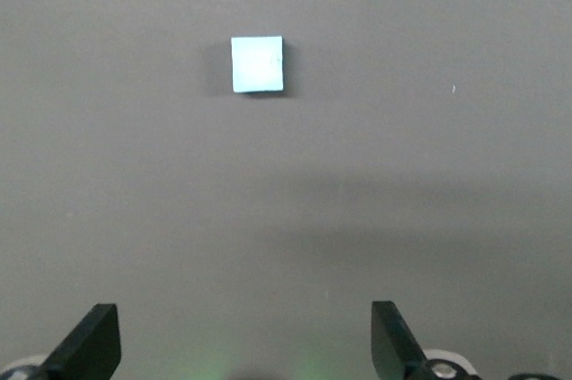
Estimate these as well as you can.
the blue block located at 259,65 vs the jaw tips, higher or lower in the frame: Higher.
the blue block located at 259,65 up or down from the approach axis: Up.
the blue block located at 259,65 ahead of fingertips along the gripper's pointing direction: 14.0 in.
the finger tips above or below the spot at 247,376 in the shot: Above.
